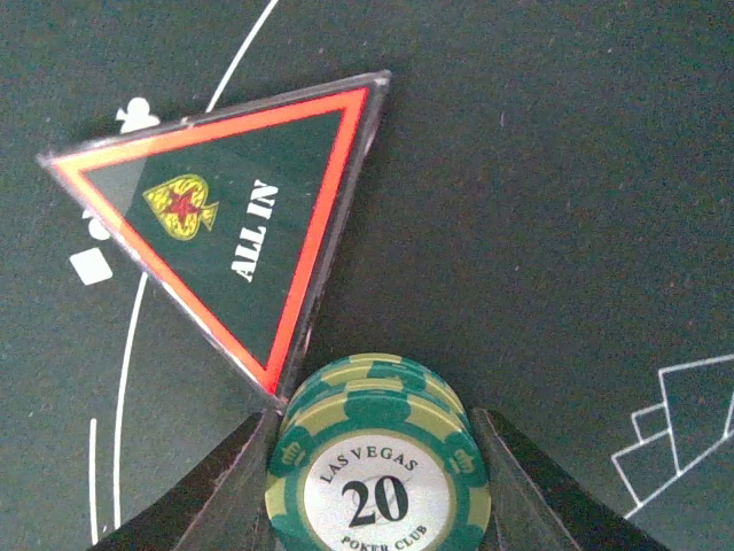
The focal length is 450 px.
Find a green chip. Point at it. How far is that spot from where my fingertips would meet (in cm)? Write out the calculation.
Where the fingertips would meet: at (375, 433), depth ≈ 9.6 cm
Green chip: at (375, 470), depth ≈ 7.9 cm
Ahead = object depth − fingertip depth = 7.9 − 9.6 = -1.7 cm
Right of the fingertips ≈ 0.0 cm
Down from the fingertips ≈ 0.1 cm
Total distance = √(ahead² + right² + down²) = √((-1.7)² + 0.0² + 0.1²) = 1.7 cm
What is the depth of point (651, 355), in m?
0.09
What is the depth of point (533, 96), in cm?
8.8
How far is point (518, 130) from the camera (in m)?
0.09
